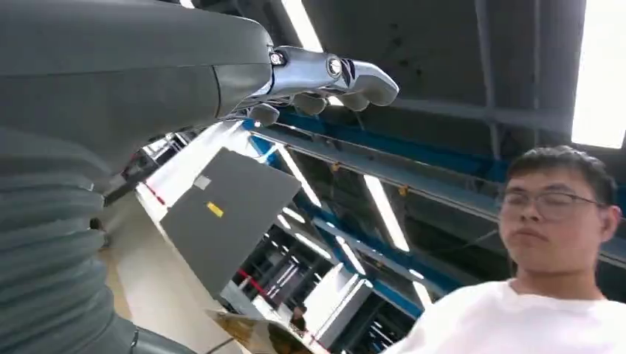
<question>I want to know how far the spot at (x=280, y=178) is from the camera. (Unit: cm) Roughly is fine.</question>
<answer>61</answer>
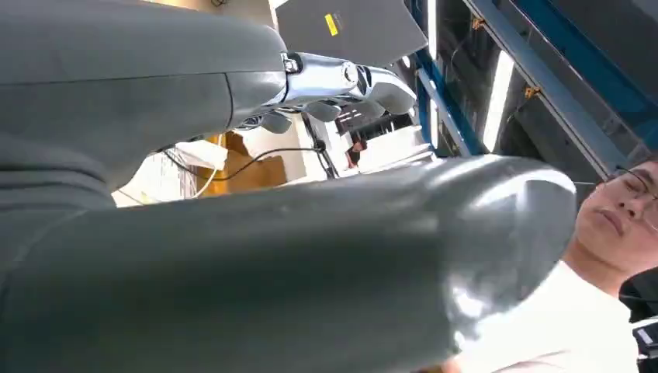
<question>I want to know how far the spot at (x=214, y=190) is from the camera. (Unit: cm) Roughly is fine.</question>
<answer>69</answer>
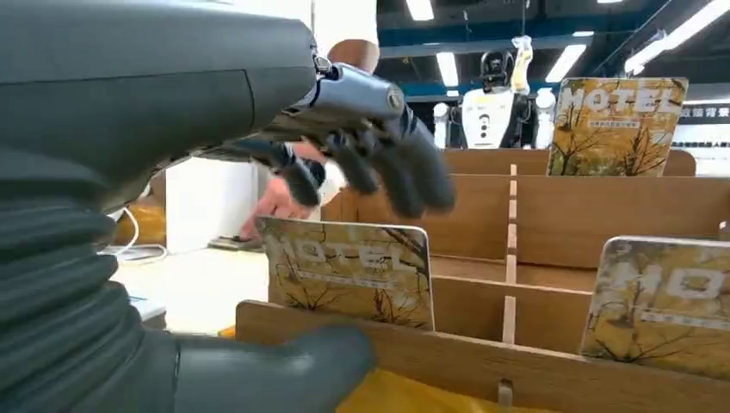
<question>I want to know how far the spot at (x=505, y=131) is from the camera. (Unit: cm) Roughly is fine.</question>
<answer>220</answer>
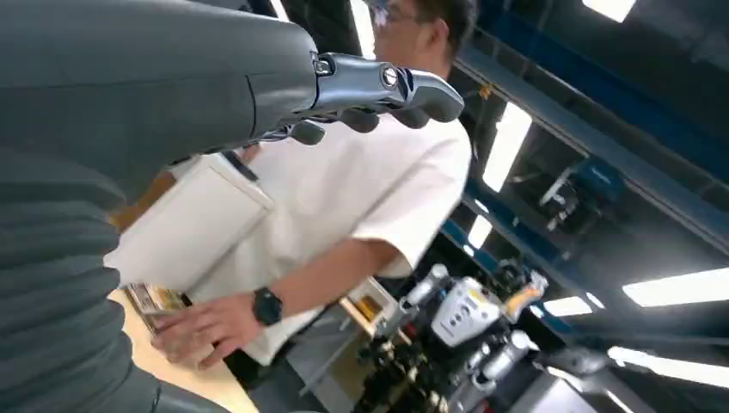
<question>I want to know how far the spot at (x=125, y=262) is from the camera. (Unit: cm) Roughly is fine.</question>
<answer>58</answer>
